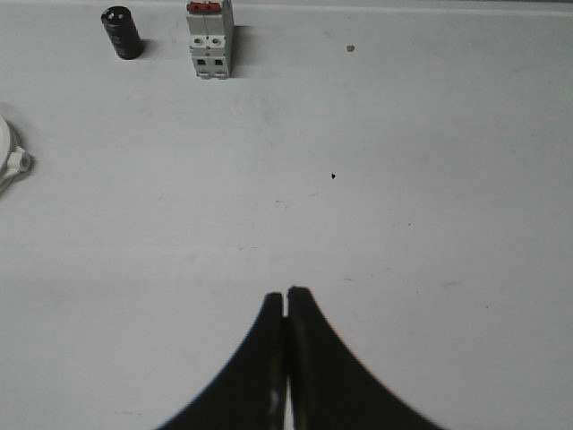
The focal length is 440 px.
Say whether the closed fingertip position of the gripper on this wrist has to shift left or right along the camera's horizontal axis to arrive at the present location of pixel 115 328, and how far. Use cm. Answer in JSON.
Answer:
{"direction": "left", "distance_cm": 13.5}

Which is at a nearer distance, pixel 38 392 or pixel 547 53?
pixel 38 392

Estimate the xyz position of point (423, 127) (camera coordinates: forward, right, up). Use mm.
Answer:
(438, 138, 76)

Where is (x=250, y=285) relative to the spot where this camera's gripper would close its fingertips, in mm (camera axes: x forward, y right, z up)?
(248, -31, -35)

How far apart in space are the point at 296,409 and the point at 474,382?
0.959 ft

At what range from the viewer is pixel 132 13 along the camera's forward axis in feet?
1.688

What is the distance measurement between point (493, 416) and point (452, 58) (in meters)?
0.350

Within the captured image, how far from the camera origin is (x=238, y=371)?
7.7cm

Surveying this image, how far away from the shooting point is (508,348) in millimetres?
341

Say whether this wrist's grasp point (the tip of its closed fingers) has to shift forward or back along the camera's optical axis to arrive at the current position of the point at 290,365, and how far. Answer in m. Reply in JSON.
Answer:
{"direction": "back", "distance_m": 0.025}

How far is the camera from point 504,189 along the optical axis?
0.405 metres

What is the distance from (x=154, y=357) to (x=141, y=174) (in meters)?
0.167

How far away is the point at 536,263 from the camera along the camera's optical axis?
1.222 ft

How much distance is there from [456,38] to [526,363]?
0.344 m

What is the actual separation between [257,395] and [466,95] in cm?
45.5

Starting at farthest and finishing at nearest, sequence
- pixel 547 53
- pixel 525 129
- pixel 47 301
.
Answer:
pixel 547 53 → pixel 525 129 → pixel 47 301

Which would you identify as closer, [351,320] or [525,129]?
[351,320]

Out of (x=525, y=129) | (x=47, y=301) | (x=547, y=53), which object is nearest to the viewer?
(x=47, y=301)

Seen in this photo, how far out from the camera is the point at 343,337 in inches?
13.58

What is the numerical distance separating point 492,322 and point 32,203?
0.405 meters

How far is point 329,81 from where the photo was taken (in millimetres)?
467

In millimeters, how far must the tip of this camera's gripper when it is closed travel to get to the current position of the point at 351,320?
247

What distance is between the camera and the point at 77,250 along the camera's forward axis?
379 millimetres

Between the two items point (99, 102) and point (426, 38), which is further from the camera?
point (426, 38)

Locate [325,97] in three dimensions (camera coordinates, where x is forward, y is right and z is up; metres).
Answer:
(0.457, 0.043, 0.111)

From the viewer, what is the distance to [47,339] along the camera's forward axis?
34.5cm

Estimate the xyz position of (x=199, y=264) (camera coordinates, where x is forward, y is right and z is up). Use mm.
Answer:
(373, -71, -51)
